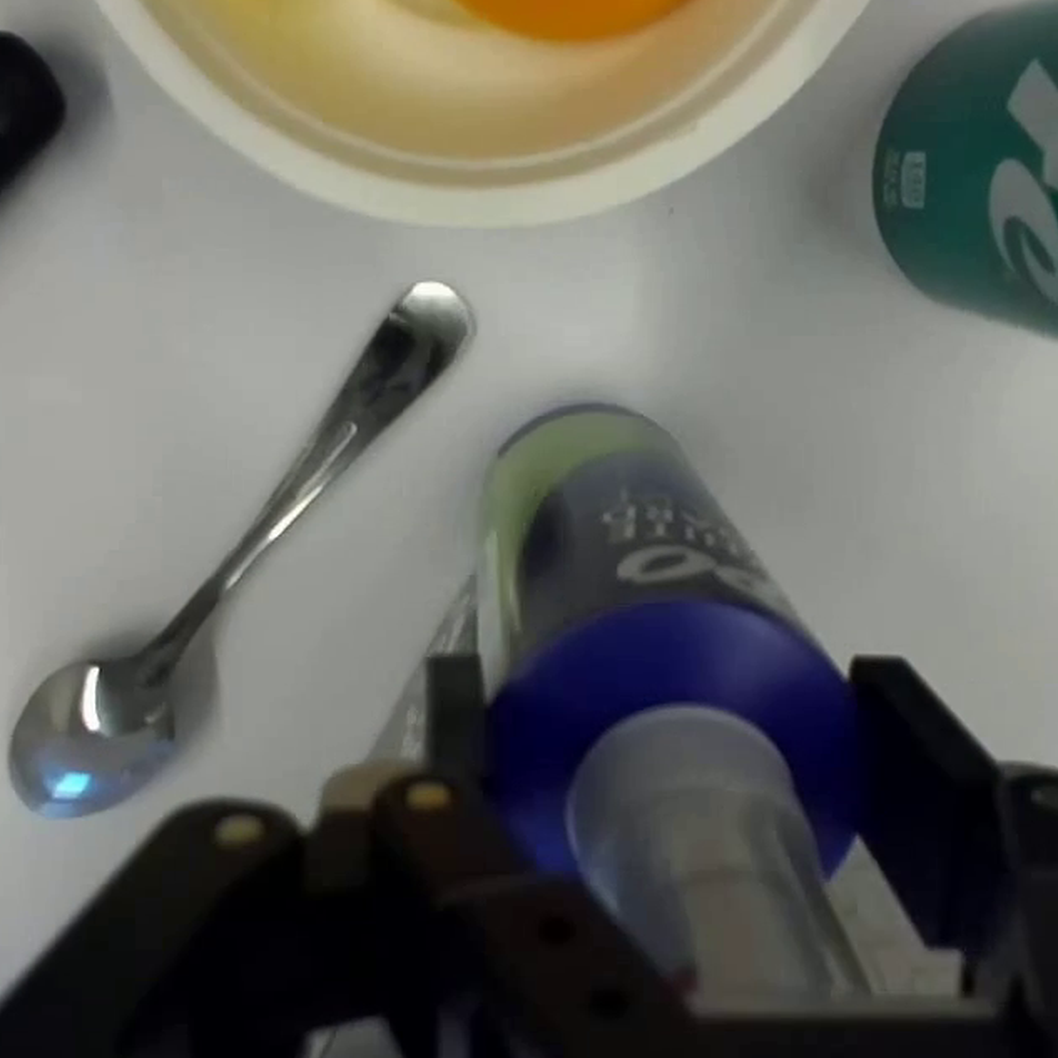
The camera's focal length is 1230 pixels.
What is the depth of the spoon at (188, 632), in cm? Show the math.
Real size: about 16.8 cm
Edge pixels: (28, 804), (472, 329)
Size in the image = sqrt((472 - 28)^2 + (804 - 329)^2) = 650 px
Distance = focal length * real size / size in the image = 1230 * 16.8 / 650 = 31.8 cm
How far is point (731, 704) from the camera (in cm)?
15.2
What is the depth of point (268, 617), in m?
0.315
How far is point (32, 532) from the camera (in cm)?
30.9
